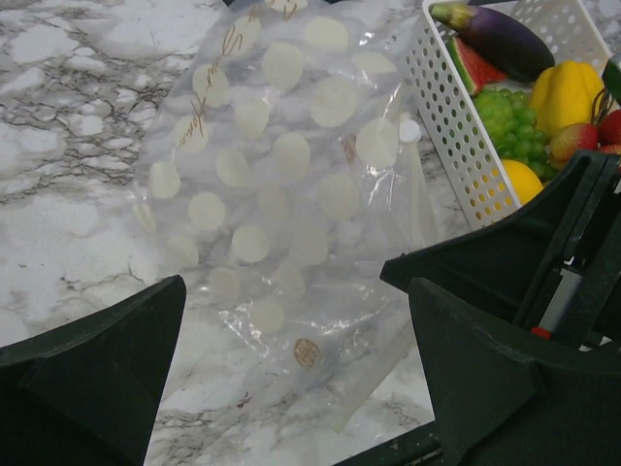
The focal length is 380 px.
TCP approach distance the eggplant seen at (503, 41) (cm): 34.1
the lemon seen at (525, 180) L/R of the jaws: right
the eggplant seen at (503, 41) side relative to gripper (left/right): right
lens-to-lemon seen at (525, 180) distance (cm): 36.8
